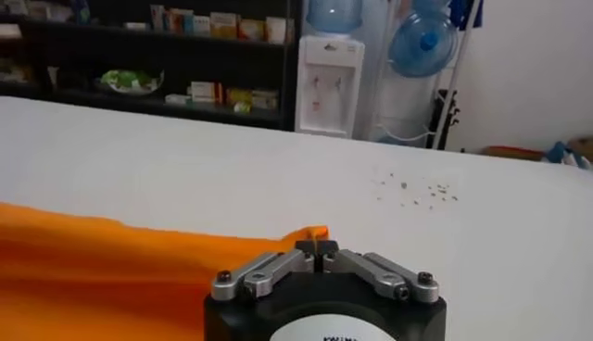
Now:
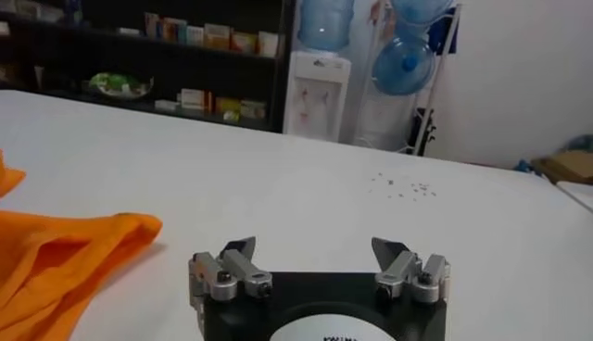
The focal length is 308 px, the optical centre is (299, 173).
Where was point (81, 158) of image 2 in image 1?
[58, 172]
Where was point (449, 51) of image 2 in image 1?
[474, 25]
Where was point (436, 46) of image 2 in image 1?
[459, 21]
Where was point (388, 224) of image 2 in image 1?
[399, 241]
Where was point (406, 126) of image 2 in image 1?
[427, 110]
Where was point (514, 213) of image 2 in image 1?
[555, 220]
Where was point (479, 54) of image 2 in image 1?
[508, 26]
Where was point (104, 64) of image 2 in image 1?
[115, 60]
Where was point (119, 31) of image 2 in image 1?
[126, 26]
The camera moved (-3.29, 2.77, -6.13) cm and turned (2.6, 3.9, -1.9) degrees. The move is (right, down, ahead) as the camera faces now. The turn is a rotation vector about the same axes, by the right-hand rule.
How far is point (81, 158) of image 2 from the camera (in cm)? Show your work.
In image 1: (58, 172)
Lens distortion: small
Without the rotation = (58, 172) rotated by (-2.6, -3.9, 1.9) degrees = (22, 178)
Disparity in x = 22 - 81 = -59 px
Pixels from centre = 22 - 299 = -277 px
Depth = (focal length * move right - pixels from centre * move ahead) / disparity = (308 * (-3.29) - (-277) * (-6.13)) / (-59) = (-1013.32 - 1698.01) / (-59) = -2711.33 / (-59) = 46.0 cm
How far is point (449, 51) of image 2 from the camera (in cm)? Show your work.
In image 1: (474, 25)
Lens distortion: small
Without the rotation = (474, 25) rotated by (-2.6, -3.9, 1.9) degrees = (448, 52)
Disparity in x = 448 - 449 = -1 px, too small to triangulate
Depth by eye: about 141.7 cm
